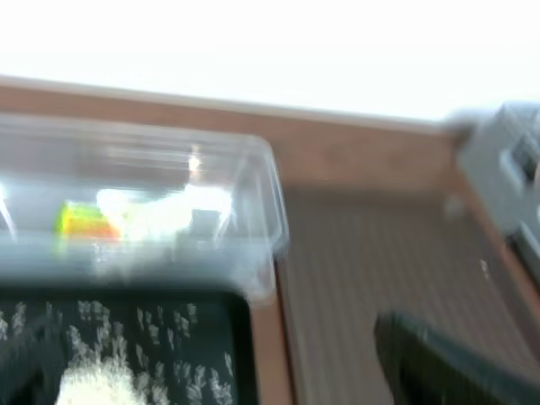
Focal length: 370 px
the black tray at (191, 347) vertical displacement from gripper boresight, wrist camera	20.2 centimetres down
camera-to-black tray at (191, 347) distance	34.6 centimetres
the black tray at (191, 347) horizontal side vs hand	left
